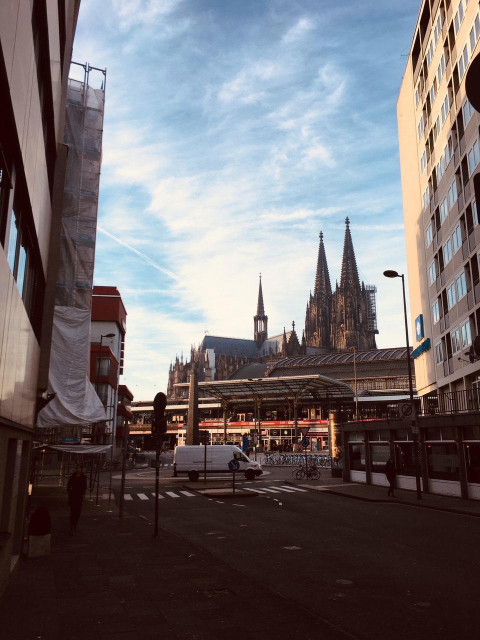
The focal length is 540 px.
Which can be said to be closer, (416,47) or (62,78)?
(62,78)

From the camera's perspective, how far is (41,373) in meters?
13.7

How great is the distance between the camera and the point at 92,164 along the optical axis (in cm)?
3156

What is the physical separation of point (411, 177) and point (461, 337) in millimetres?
16948

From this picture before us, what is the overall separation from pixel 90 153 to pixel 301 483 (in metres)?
23.2

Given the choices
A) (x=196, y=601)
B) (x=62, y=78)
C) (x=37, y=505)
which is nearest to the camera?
(x=196, y=601)

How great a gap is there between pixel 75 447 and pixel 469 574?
15.5m

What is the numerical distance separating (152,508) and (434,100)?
102 ft

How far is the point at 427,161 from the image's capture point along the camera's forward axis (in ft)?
124

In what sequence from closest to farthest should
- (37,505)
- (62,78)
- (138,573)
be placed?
(138,573) → (62,78) → (37,505)

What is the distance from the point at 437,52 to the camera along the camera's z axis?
3509cm

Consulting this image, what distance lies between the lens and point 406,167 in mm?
44688

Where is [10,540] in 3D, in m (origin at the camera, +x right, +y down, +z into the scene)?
(-4.13, 3.98, 9.70)

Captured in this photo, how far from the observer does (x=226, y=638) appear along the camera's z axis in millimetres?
6293

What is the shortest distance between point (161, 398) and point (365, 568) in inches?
255

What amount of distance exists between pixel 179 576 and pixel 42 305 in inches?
302

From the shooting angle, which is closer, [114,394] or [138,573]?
[138,573]

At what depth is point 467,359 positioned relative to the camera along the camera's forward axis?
98.8 feet

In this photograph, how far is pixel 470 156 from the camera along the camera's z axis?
2830cm

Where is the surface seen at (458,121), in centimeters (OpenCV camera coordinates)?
(1246, -1132, 3070)

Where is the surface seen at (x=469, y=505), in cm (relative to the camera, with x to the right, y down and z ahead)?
(869, 704, 2038)

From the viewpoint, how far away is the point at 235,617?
278 inches

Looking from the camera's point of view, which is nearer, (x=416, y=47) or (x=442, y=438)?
(x=442, y=438)
